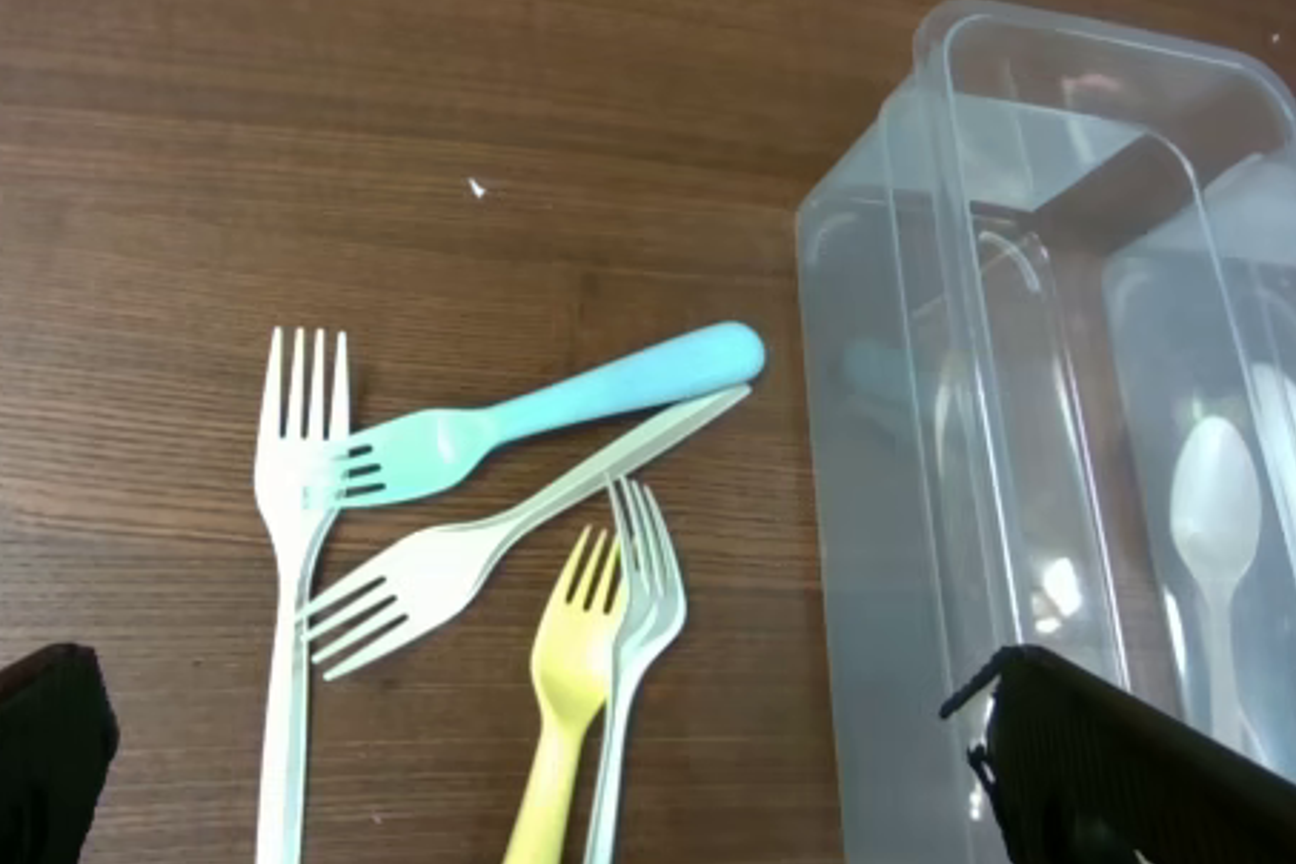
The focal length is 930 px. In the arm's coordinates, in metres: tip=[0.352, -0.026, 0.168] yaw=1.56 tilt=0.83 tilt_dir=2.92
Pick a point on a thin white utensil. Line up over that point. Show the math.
Thin white utensil: pixel (401, 593)
Going straight down, the gripper lands at: (394, 693)
Offset right in the picture ≈ 0.000 m
Offset up in the picture ≈ 0.028 m
Picture right, in the arm's axes = (cos(yaw), sin(yaw)) = (cos(1.56), sin(1.56)) = (0.011, 1.000)
Picture up, in the arm's axes = (-sin(yaw), cos(yaw)) = (-1.000, 0.011)
Move = offset right · picture right + offset up · picture up = 0.000 · (0.011, 1.000) + 0.028 · (-1.000, 0.011) = (-0.028, 0.000) m
New position = tip + move = (0.352, -0.026) + (-0.028, 0.000) = (0.324, -0.026) m
Distance to move = √((-0.028)² + 0.000²) = 0.028 m
Lined up to begin with (within 0.02 m)? 0.028 ≥ 0.02, so no
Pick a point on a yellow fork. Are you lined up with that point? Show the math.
Yellow fork: pixel (582, 619)
Going straight down, the gripper lands at: (394, 693)
Offset right in the picture ≈ 0.054 m
Offset up in the picture ≈ 0.023 m
Picture right, in the arm's axes = (cos(yaw), sin(yaw)) = (cos(1.56), sin(1.56)) = (0.011, 1.000)
Picture up, in the arm's axes = (-sin(yaw), cos(yaw)) = (-1.000, 0.011)
Move = offset right · picture right + offset up · picture up = 0.054 · (0.011, 1.000) + 0.023 · (-1.000, 0.011) = (-0.022, 0.054) m
New position = tip + move = (0.352, -0.026) + (-0.022, 0.054) = (0.330, 0.028) m
Distance to move = √((-0.022)² + 0.054²) = 0.058 m
Lined up (within 0.02 m)? 0.058 ≥ 0.02, so no
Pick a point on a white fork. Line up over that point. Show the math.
White fork: pixel (287, 456)
Going straight down, the gripper lands at: (394, 693)
Offset right in the picture ≈ -0.037 m
Offset up in the picture ≈ 0.066 m
Picture right, in the arm's axes = (cos(yaw), sin(yaw)) = (cos(1.56), sin(1.56)) = (0.011, 1.000)
Picture up, in the arm's axes = (-sin(yaw), cos(yaw)) = (-1.000, 0.011)
Move = offset right · picture right + offset up · picture up = -0.037 · (0.011, 1.000) + 0.066 · (-1.000, 0.011) = (-0.066, -0.036) m
New position = tip + move = (0.352, -0.026) + (-0.066, -0.036) = (0.286, -0.062) m
Distance to move = √((-0.066)² + (-0.036)²) = 0.075 m
Lined up to begin with (within 0.02 m)? 0.075 ≥ 0.02, so no
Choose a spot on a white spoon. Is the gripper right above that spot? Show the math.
White spoon: pixel (1217, 513)
Going straight down, the gripper lands at: (394, 693)
Offset right in the picture ≈ 0.271 m
Offset up in the picture ≈ 0.061 m
Picture right, in the arm's axes = (cos(yaw), sin(yaw)) = (cos(1.56), sin(1.56)) = (0.011, 1.000)
Picture up, in the arm's axes = (-sin(yaw), cos(yaw)) = (-1.000, 0.011)
Move = offset right · picture right + offset up · picture up = 0.271 · (0.011, 1.000) + 0.061 · (-1.000, 0.011) = (-0.058, 0.272) m
New position = tip + move = (0.352, -0.026) + (-0.058, 0.272) = (0.294, 0.246) m
Distance to move = √((-0.058)² + 0.272²) = 0.278 m
Lined up (within 0.02 m)? 0.278 ≥ 0.02, so no
